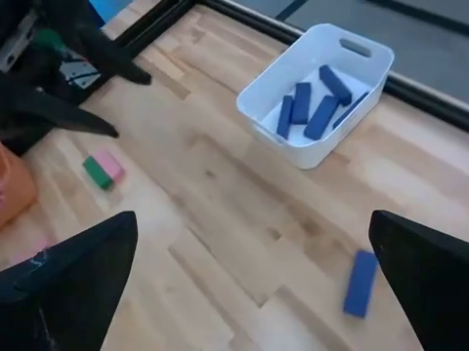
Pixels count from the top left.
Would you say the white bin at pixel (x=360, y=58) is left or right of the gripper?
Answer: I'd say right.
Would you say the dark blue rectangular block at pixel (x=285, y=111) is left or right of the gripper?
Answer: I'd say right.
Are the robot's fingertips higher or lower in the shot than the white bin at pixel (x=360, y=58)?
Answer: In the shot, the robot's fingertips appear lower than the white bin at pixel (x=360, y=58).
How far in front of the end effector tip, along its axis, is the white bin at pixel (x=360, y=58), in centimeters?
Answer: 41 cm ahead.
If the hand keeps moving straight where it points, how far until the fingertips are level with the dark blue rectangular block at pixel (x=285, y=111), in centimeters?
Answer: Something like 40 cm.
